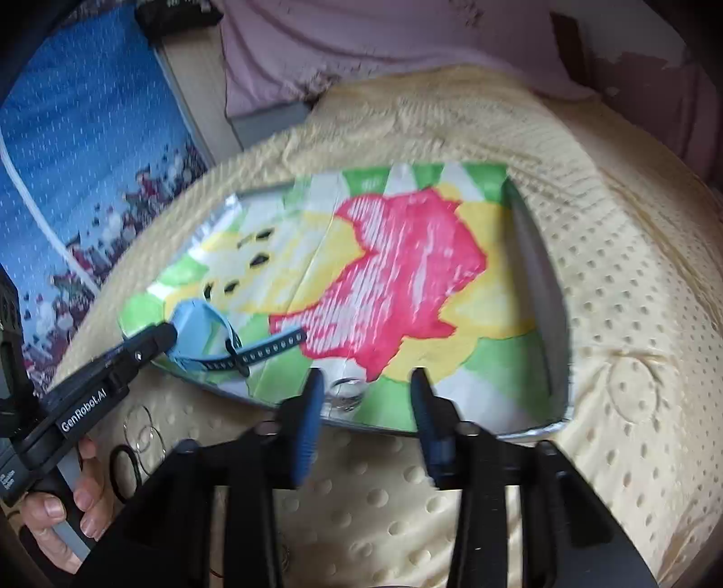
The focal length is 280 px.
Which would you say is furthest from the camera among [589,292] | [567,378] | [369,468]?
[589,292]

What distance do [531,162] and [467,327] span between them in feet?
0.967

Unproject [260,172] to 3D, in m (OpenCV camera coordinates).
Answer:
(-0.184, -0.237, 0.431)

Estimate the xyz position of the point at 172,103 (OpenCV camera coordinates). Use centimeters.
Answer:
(-77.3, -81.9, 69.7)

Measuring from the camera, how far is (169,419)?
163mm

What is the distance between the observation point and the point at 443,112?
1.672 feet

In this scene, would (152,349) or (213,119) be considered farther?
(213,119)

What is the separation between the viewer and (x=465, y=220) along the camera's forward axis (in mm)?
236

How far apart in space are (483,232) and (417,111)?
504 mm

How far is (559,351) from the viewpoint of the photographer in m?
0.120

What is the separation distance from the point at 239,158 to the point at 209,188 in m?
0.127

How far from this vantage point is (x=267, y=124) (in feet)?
3.537

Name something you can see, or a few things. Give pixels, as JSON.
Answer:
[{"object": "small silver ring", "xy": [348, 391]}]

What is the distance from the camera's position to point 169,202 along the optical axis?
31.44 inches

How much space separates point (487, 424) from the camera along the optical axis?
0.418 ft

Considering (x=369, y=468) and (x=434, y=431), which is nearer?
(x=434, y=431)

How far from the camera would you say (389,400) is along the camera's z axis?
0.151 meters

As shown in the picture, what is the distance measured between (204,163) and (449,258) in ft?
4.225
